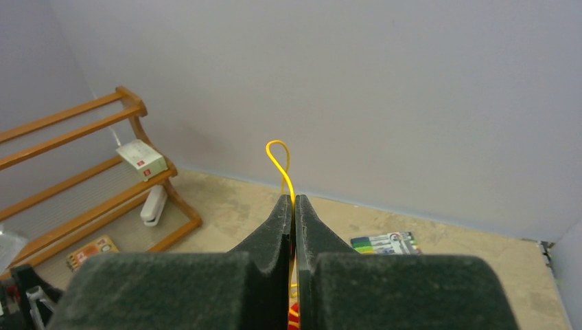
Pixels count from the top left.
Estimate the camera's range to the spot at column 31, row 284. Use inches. About 12.7 inches.
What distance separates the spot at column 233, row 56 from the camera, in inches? About 23.8 inches.
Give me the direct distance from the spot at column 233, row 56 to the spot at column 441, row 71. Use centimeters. About 39.4 centimeters.
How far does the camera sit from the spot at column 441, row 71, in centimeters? About 50.3 centimeters.
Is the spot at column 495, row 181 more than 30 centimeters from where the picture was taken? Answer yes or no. Yes.
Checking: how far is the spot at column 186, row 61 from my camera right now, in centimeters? About 64.5 centimeters.
